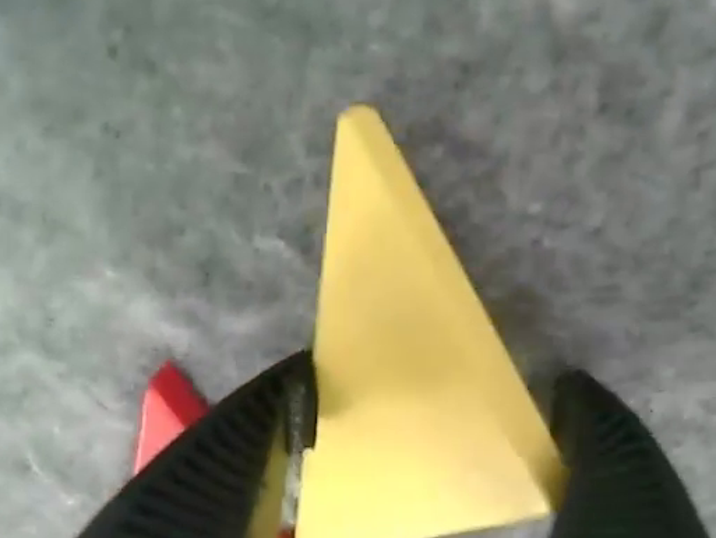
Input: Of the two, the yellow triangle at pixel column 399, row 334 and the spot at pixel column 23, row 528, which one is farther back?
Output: The spot at pixel column 23, row 528.
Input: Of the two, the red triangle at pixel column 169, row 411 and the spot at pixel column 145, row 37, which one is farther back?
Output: The red triangle at pixel column 169, row 411.
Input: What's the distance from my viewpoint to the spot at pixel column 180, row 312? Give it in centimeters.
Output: 12.2 cm.
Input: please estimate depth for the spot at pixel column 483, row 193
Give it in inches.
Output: 4.2 in.
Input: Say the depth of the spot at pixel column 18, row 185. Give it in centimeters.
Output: 11.6 cm.
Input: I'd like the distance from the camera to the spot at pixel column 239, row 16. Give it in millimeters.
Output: 100 mm.
